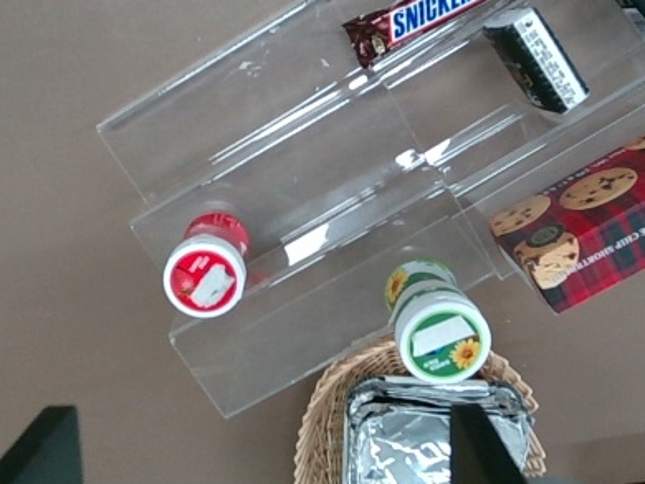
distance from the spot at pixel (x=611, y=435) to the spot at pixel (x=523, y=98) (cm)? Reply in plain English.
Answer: The spot at pixel (x=523, y=98) lies at a distance from the spot at pixel (x=611, y=435) of about 35.1 cm.
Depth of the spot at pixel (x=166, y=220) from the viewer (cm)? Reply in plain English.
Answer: The scene depth at the spot at pixel (x=166, y=220) is 53.5 cm.
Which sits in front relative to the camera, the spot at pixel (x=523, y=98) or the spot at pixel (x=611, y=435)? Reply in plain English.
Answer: Between the spot at pixel (x=523, y=98) and the spot at pixel (x=611, y=435), the one that comes first in depth is the spot at pixel (x=523, y=98).
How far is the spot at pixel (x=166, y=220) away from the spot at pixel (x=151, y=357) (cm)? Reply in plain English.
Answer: The estimated distance from the spot at pixel (x=151, y=357) to the spot at pixel (x=166, y=220) is 16.7 cm.
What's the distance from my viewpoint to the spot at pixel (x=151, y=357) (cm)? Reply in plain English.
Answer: From the lens, the spot at pixel (x=151, y=357) is about 63.6 cm away.
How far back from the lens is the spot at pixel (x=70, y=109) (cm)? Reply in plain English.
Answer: Along the camera's viewing axis, the spot at pixel (x=70, y=109) is 55.6 cm out.
